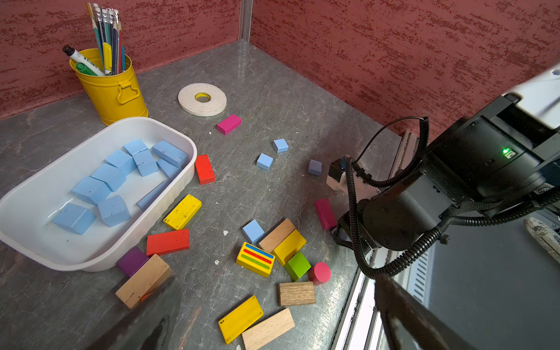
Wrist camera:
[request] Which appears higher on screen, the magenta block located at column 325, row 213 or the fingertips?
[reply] The magenta block located at column 325, row 213
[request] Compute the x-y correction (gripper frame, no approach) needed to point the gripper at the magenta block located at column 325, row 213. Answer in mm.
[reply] Right by 99 millimetres; down by 168 millimetres
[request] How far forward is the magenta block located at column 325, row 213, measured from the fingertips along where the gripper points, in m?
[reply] Around 0.268 metres
